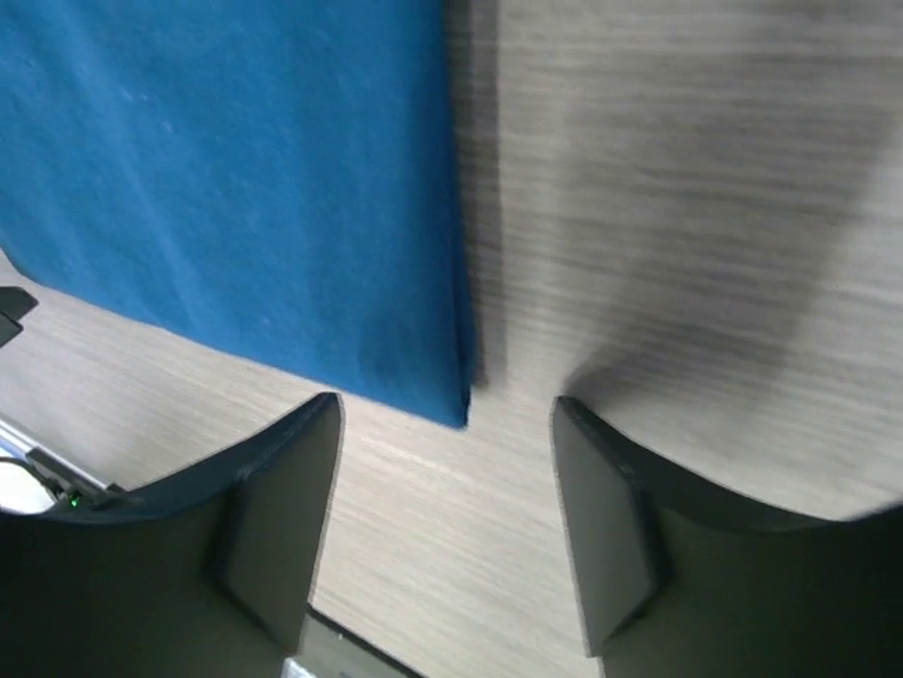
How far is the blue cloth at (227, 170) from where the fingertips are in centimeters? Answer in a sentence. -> I estimate 8.7cm.
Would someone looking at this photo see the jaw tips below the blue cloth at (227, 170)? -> Yes.
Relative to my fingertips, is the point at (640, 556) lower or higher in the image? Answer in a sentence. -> In the image, the point at (640, 556) appears lower than the fingertips.
